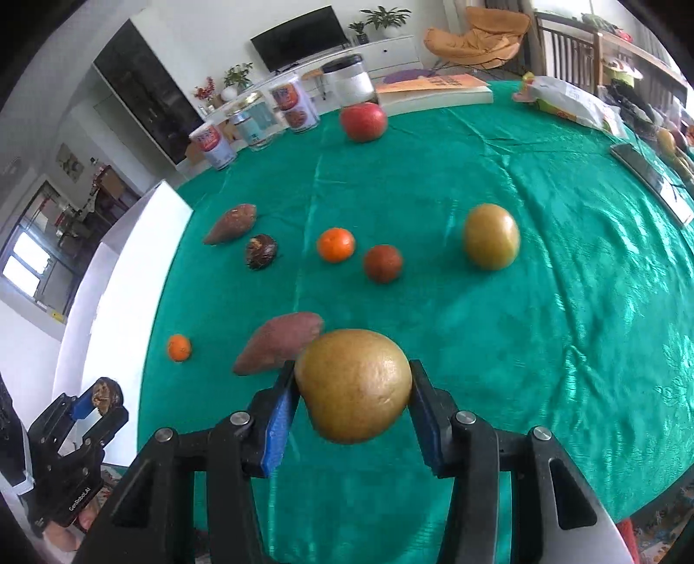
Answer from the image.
If this photo were rotated 180 degrees, would the green cloth at pixel <574, 339> end up right of centre?

no

If this photo were rotated 180 degrees, which would then sit nearer the bottom edge, the book or the orange at pixel <336, 243>?

the book

